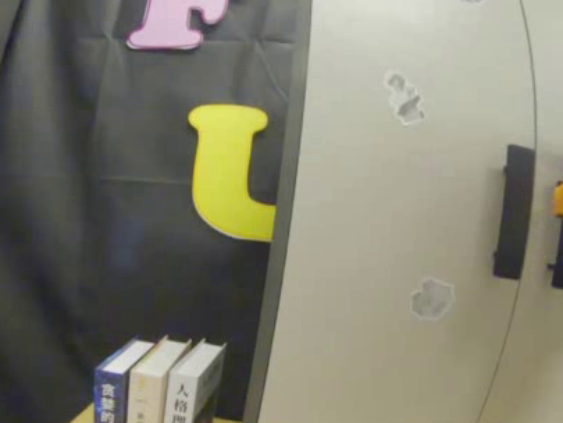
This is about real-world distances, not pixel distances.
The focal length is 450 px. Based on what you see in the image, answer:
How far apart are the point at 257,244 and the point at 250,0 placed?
0.700 metres

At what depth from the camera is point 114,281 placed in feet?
3.046

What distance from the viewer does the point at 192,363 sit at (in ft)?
1.817

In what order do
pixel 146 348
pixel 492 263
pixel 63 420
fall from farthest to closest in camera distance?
pixel 63 420, pixel 146 348, pixel 492 263

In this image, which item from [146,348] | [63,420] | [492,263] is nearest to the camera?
[492,263]

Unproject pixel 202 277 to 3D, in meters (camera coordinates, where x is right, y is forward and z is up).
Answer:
(-0.170, 0.934, -0.160)

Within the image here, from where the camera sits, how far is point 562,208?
0.396m

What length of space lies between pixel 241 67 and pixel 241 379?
0.809 meters

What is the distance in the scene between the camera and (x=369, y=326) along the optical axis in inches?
17.19

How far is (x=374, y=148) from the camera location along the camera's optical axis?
0.444 metres

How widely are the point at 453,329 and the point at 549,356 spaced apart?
0.147 m

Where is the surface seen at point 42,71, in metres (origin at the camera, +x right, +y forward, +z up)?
(-0.569, 0.950, 0.425)

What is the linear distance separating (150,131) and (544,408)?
0.945 meters

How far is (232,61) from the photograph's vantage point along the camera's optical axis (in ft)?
3.260

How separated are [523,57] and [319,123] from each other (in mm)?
280

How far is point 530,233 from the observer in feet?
1.442

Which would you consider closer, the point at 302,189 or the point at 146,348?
the point at 302,189

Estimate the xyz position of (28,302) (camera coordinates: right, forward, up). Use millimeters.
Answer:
(-597, 908, -231)

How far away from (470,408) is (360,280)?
22.2cm

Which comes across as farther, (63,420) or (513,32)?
(63,420)

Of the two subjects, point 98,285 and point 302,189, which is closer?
point 302,189

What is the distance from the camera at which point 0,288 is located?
901 mm

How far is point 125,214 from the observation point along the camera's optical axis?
3.083 ft
